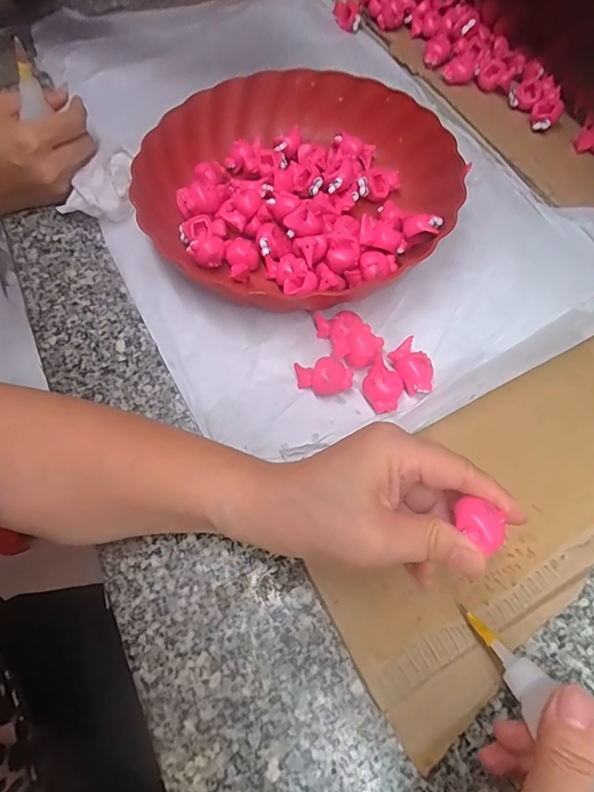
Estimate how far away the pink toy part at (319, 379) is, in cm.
30.7
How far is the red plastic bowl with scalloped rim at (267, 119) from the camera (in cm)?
37.2
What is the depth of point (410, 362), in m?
0.295
